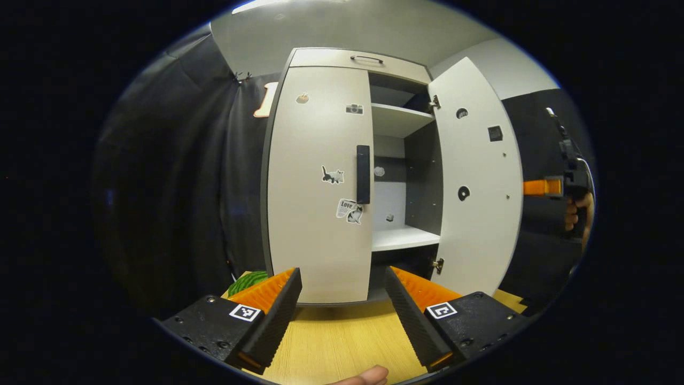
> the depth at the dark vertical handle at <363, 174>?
35.9 centimetres
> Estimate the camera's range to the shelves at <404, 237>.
50.0 centimetres
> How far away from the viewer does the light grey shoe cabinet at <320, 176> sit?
37.9 centimetres
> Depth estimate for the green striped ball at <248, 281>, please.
50.2 centimetres
